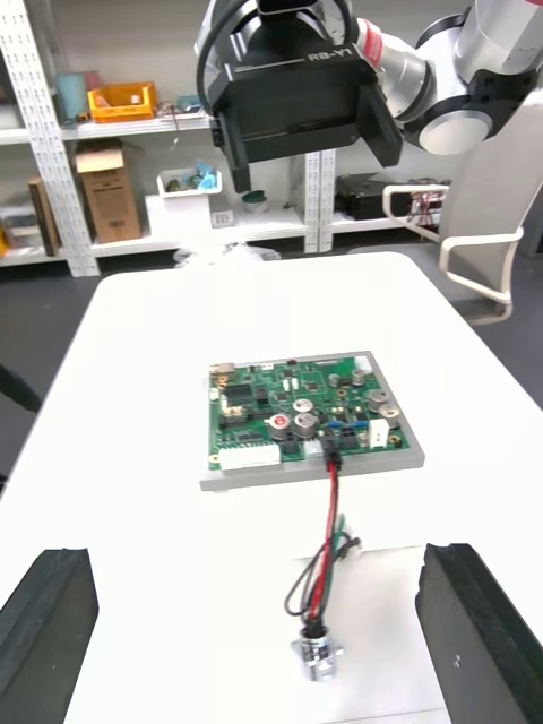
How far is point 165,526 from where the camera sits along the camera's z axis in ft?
1.669

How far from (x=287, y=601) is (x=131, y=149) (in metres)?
2.510

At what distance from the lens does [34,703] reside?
0.084m

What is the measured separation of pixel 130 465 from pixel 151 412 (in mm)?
103

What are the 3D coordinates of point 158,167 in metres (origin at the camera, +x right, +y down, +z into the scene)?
(-0.608, -1.078, 2.471)

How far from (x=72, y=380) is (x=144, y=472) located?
0.255 meters

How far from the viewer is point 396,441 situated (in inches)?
15.74

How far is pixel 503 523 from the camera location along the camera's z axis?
19.49 inches

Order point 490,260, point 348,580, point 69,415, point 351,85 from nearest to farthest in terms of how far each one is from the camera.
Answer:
point 351,85, point 348,580, point 69,415, point 490,260

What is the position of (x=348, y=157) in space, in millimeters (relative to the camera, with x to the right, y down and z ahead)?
(499, -1248, 2717)

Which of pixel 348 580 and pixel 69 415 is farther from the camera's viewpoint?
pixel 69 415

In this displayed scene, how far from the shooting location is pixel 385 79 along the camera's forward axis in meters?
0.354

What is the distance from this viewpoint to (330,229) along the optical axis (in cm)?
259.7

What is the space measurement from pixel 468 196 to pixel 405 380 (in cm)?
109.1

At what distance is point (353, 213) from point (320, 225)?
22.4 cm

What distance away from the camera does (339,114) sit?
31.6 cm

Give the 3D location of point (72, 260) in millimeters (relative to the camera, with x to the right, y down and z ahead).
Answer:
(-1067, -547, 2422)

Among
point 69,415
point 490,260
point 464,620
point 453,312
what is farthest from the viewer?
point 490,260

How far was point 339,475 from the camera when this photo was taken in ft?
1.260

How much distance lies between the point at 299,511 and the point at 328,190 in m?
2.277

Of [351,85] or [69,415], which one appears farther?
[69,415]

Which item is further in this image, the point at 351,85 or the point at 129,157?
the point at 129,157

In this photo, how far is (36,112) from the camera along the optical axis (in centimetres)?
202.0
